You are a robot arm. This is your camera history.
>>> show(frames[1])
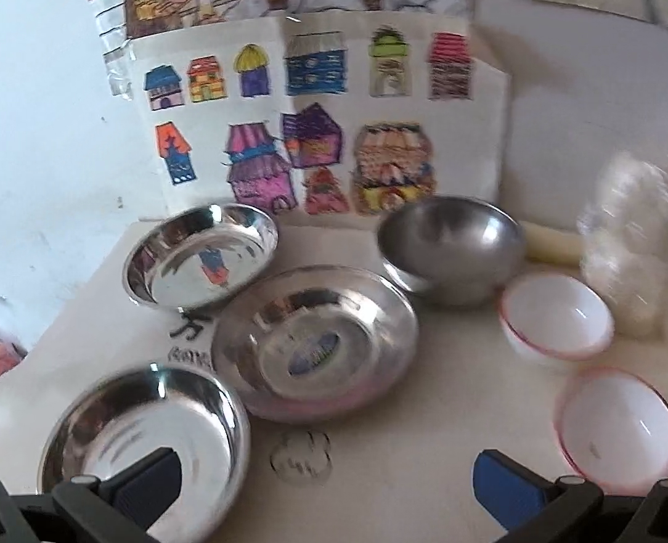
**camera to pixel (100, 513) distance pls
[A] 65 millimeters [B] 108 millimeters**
A

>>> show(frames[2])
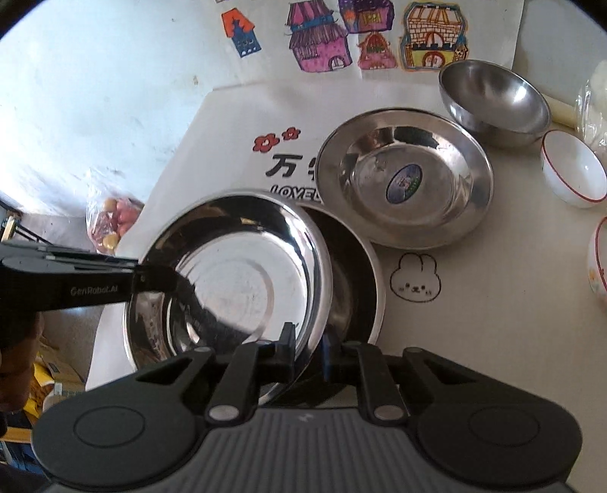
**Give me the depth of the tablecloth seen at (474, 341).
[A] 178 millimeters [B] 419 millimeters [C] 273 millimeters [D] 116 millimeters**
A

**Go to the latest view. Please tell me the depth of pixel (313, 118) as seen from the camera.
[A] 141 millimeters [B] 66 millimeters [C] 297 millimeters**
C

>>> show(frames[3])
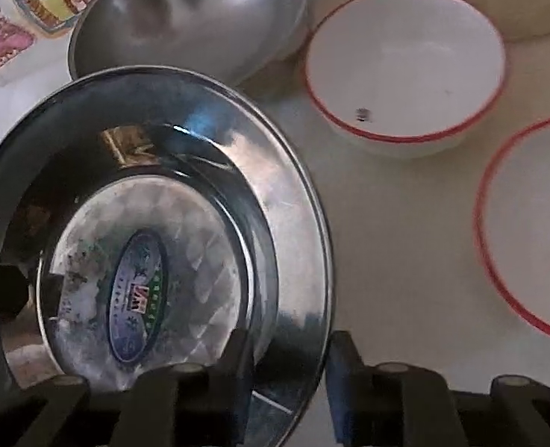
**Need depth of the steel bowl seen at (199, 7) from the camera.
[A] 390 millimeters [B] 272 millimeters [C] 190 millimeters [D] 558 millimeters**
B

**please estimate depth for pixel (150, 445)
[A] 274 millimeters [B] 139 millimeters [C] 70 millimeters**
C

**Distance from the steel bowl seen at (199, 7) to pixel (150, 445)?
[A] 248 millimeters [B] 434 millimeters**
A

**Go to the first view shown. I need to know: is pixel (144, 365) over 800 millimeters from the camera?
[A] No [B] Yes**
A

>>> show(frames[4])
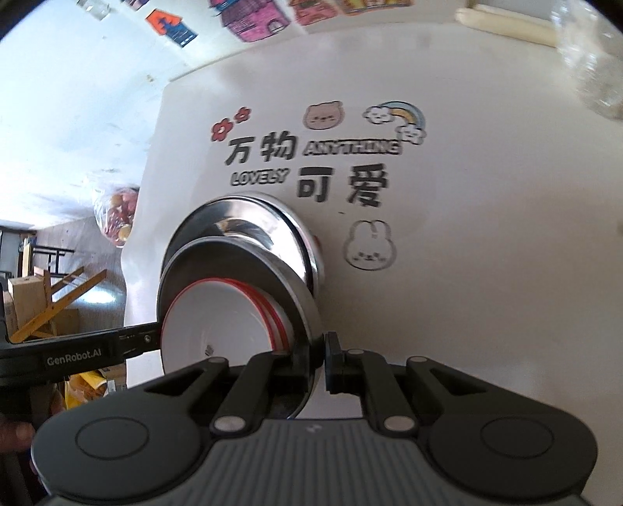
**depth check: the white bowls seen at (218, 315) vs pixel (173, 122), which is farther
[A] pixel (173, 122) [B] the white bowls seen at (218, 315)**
A

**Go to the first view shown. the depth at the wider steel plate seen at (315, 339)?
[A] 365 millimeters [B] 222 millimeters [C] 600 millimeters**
A

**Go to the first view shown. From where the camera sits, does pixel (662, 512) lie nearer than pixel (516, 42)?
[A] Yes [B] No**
A

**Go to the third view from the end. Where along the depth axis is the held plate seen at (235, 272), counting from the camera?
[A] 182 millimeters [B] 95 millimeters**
A

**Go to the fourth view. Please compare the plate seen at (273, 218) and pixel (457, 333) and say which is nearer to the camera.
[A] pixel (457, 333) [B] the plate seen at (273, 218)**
A

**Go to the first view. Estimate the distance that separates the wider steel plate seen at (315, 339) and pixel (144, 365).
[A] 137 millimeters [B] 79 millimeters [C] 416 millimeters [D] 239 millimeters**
A

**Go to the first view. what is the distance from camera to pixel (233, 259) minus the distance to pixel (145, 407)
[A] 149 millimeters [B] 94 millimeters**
A

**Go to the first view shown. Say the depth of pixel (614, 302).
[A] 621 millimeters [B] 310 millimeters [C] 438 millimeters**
B

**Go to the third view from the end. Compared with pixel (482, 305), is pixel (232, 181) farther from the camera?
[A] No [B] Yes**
B

